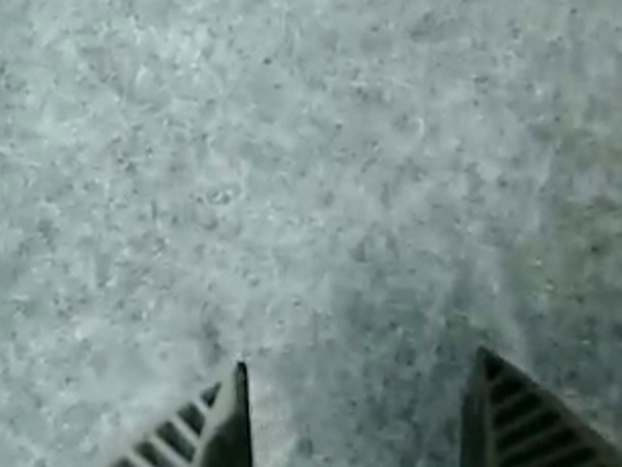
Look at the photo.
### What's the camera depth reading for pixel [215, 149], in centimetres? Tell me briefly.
16.4cm, roughly.

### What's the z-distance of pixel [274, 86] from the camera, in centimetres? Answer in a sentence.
I'd say 16.3cm.

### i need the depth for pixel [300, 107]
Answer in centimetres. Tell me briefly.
Roughly 16.2cm.

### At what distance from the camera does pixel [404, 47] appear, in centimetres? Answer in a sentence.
It's roughly 16.0cm from the lens.

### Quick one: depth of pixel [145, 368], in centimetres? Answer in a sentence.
It's about 16.3cm away.

